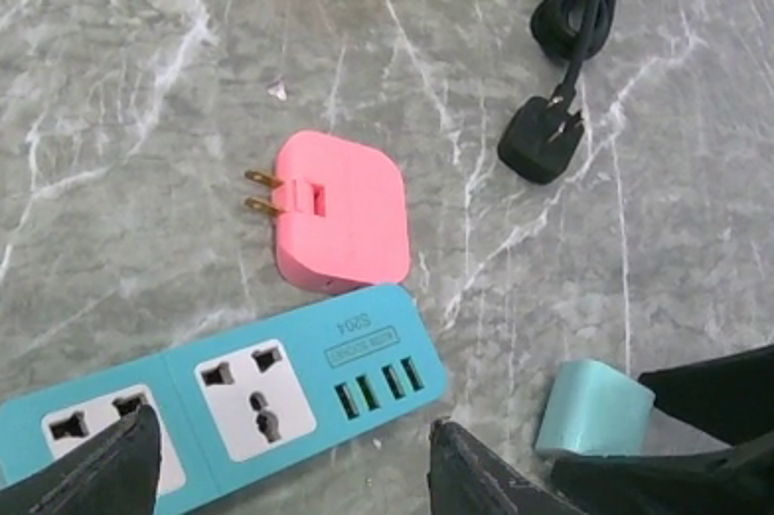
> If I poke the teal power strip at [253, 397] on its left side, will it slide toward the centre of the photo?
Yes.
> Would pulling the black plug at [543, 135] toward the pink adapter at [336, 200] mean dragging it to the left in the image?
Yes.
> If a torch held at the camera lights two identical objects, which ends up lit more strongly, the black plug at [543, 135] or the teal power strip at [253, 397]?
The teal power strip.
> In pixel coordinates where y counts downward from the top row, which of the teal power strip at [253, 397] or the pink adapter at [336, 200] has the smaller y value?
The pink adapter.
> Which side of the black plug at [543, 135] would I tap, right or left as seen in the image, to move it farther from the pink adapter at [336, 200]?
Left.
> Would turning the camera right reduce the error in centring the teal power strip at [253, 397]?
No.
